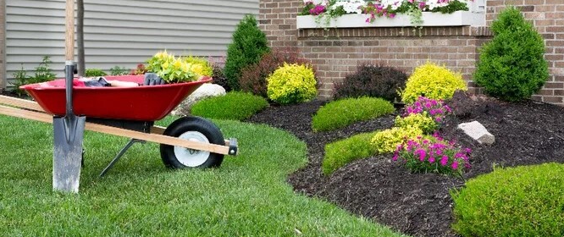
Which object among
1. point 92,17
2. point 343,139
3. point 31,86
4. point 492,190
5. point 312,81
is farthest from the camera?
point 92,17

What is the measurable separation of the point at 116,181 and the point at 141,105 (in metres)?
0.59

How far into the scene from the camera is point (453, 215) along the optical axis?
5107mm

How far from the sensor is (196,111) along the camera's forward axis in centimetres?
1063

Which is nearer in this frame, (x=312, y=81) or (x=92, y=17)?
(x=312, y=81)

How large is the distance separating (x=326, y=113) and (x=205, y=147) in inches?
116

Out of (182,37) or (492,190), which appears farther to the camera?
(182,37)

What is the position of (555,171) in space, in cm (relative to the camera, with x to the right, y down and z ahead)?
(154, 30, 490)

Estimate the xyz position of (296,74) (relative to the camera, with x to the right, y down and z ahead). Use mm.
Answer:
(186, -548, 10822)

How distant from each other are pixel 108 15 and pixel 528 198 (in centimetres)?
1236

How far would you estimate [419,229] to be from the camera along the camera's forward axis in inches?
200

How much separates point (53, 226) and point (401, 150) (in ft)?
9.03

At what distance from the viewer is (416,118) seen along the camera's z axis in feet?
25.6

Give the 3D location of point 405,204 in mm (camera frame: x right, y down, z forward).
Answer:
(777, 542, 5444)

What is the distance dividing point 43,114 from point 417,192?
2.81 m

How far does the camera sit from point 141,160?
7285 millimetres

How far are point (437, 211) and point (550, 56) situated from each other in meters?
5.95

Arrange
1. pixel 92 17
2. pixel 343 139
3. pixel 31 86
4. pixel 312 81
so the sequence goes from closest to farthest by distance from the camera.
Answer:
1. pixel 31 86
2. pixel 343 139
3. pixel 312 81
4. pixel 92 17

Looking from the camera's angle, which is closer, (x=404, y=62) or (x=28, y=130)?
(x=28, y=130)

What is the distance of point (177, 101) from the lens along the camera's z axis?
6.48m

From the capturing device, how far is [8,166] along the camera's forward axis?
6962mm

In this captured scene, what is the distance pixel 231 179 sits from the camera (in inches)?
243

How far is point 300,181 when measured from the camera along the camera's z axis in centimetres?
677
